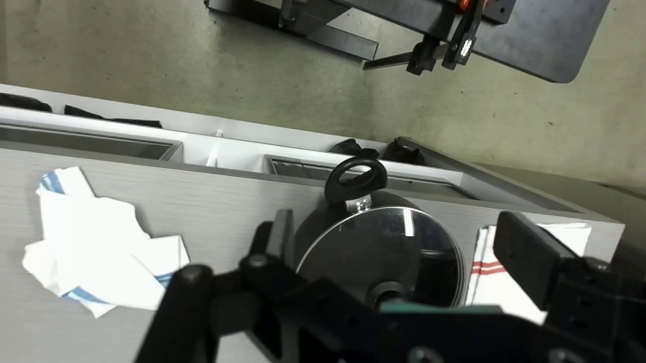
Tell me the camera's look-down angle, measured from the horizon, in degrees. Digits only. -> 73
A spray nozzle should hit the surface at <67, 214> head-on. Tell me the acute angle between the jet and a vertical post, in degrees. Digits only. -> 5
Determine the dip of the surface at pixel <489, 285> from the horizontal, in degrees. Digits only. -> 4
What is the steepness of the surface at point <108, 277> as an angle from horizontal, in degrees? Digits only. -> 35
